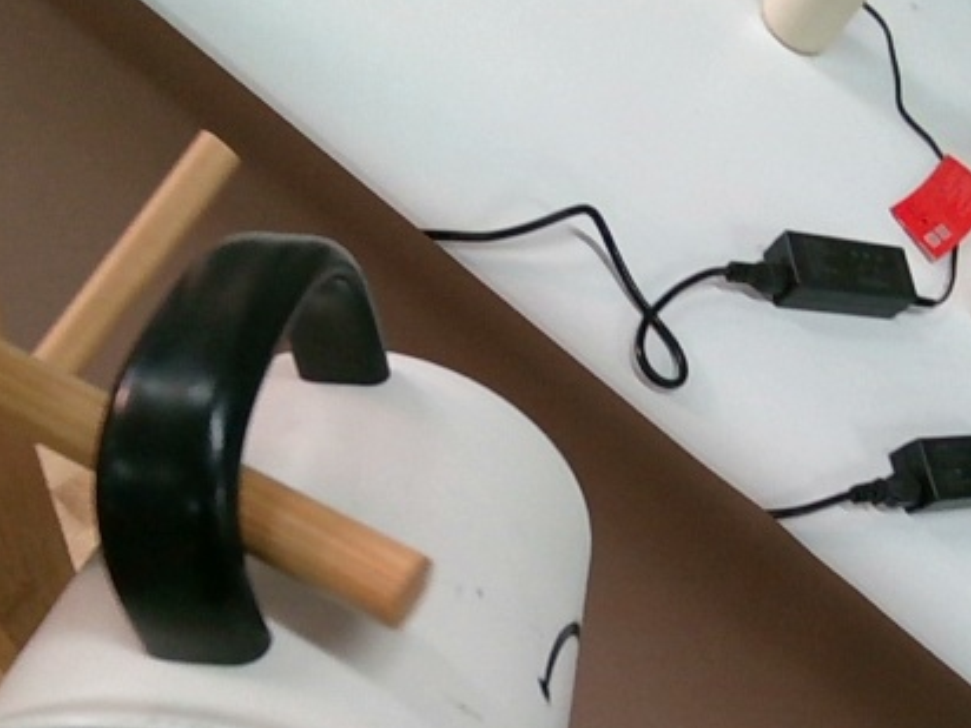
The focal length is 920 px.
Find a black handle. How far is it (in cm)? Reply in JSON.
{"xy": [194, 373], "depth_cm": 9.5}
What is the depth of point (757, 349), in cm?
61.6
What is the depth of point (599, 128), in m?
0.625
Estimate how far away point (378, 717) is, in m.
0.111
